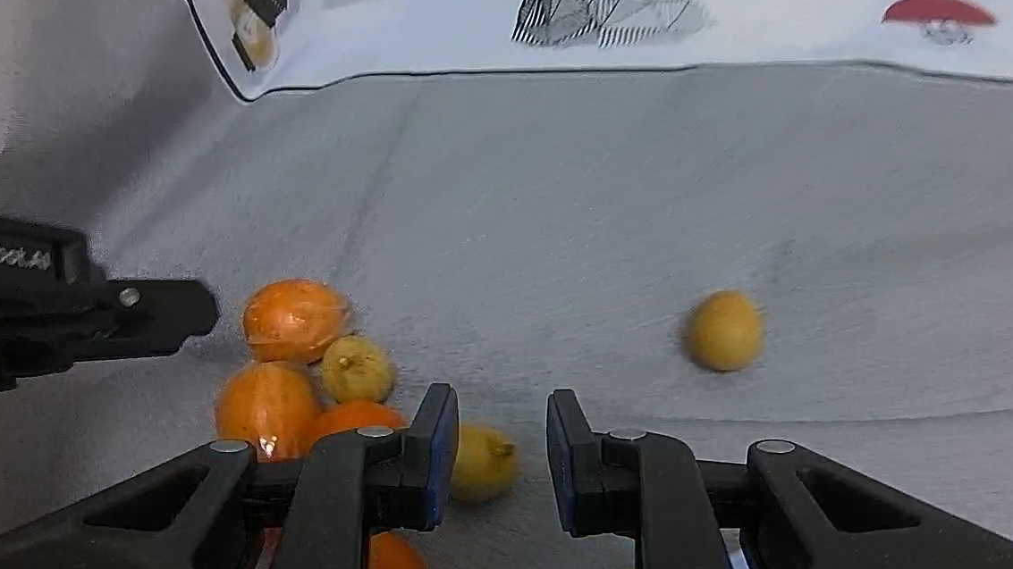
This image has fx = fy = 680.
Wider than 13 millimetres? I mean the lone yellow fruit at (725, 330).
Yes
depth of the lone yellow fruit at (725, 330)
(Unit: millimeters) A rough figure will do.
222 millimetres
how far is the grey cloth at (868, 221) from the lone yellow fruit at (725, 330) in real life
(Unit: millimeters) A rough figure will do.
94 millimetres
